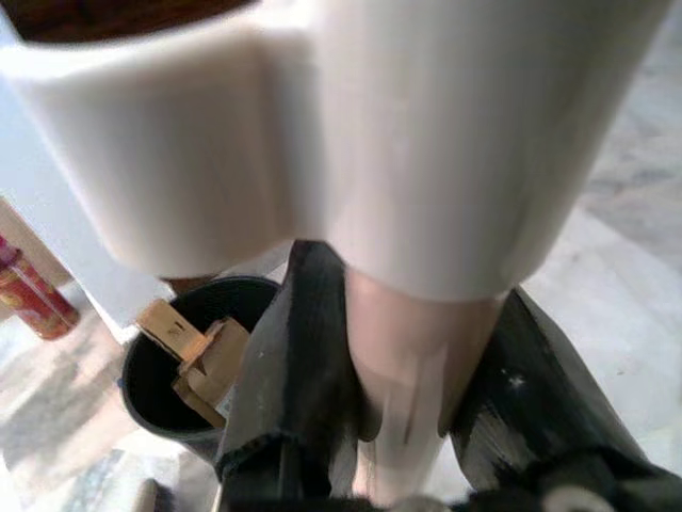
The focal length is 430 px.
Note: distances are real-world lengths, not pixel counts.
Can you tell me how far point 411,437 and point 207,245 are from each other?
0.044 m

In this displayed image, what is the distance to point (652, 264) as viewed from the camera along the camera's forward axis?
0.940m

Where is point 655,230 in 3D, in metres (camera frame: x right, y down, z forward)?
(0.743, -0.042, 1.006)

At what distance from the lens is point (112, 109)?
49 millimetres

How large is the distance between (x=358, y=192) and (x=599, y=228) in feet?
3.846

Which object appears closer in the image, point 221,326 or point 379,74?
point 379,74

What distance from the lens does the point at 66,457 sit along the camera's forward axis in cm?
85.9

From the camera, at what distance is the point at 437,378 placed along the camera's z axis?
6.1 centimetres

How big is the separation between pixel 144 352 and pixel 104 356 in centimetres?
43.9

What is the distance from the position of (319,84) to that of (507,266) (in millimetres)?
35

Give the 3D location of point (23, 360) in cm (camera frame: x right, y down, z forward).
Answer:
(-78.0, 27.5, 106.3)

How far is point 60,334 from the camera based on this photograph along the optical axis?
3.571ft

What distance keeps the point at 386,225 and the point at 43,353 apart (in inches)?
50.44

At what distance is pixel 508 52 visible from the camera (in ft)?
0.146

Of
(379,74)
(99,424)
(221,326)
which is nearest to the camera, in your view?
(379,74)

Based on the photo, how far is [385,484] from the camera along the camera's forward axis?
0.269 feet

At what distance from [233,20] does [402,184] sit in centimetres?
2.7

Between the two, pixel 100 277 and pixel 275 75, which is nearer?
pixel 275 75

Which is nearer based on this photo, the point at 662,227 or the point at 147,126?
the point at 147,126

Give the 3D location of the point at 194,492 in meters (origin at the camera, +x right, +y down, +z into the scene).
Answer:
(-0.260, 0.436, 0.768)

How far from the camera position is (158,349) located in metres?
0.698

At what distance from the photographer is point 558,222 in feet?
0.203

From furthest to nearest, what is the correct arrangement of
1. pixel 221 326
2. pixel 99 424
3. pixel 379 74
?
1. pixel 99 424
2. pixel 221 326
3. pixel 379 74
